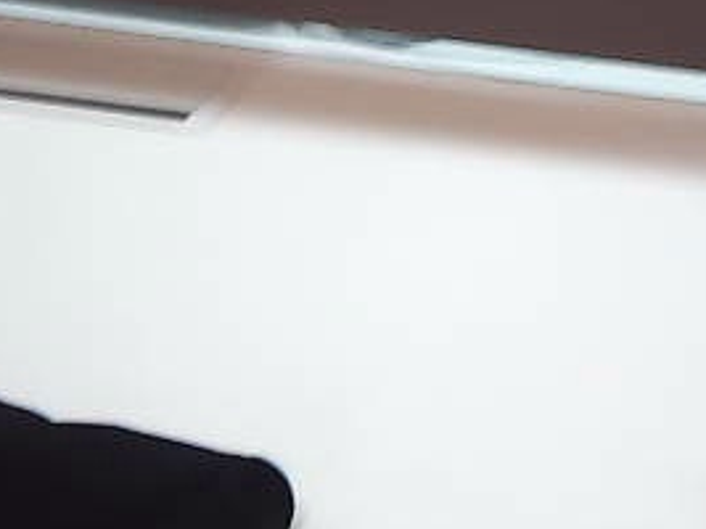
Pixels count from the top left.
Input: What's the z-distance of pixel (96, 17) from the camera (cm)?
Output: 85.4 cm, roughly.
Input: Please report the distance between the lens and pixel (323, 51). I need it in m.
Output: That's 0.821 m.
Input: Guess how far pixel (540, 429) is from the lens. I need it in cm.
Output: Maybe 43.8 cm.
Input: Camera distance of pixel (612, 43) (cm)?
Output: It's roughly 74.6 cm from the lens.
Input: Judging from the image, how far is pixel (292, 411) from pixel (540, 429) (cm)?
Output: Close to 9.0 cm.
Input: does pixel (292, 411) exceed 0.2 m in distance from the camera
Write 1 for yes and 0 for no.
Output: 1
